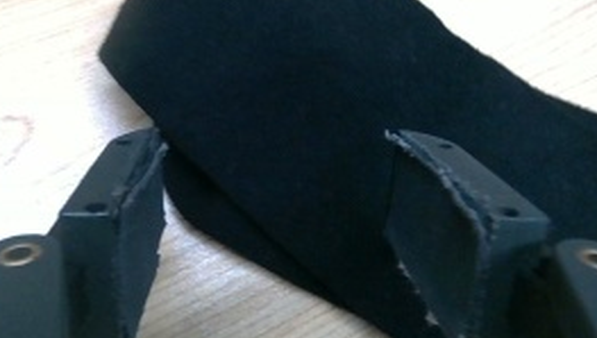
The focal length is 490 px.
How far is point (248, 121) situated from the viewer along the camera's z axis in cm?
10.5

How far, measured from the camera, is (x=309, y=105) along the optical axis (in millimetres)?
109

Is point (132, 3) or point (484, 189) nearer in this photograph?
point (484, 189)

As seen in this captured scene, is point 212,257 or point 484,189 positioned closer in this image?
point 484,189

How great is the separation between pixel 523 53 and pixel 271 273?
10.3 centimetres

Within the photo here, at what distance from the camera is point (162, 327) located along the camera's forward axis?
0.344 feet

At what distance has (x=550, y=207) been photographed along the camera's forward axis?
115 mm

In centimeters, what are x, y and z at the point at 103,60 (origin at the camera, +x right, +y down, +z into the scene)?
(-4.8, -2.7, 11.5)

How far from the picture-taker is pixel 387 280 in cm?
9.9

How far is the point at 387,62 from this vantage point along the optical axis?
121 mm

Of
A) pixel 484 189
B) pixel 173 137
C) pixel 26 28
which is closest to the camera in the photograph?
pixel 484 189

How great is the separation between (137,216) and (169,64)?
0.149 feet

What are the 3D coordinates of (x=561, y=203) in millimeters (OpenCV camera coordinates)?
(56, 7, 116)

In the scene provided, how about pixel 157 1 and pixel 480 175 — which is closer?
pixel 480 175

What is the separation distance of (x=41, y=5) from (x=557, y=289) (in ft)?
0.452

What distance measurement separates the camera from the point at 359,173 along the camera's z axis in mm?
106

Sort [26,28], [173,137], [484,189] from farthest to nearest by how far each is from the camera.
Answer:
[26,28], [173,137], [484,189]

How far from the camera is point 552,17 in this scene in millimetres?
166

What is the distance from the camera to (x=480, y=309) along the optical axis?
0.075m

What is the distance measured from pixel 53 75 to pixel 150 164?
6.1 cm

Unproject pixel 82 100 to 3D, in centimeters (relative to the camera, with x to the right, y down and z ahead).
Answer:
(-5.6, -1.8, 12.1)

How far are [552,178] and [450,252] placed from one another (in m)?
0.053
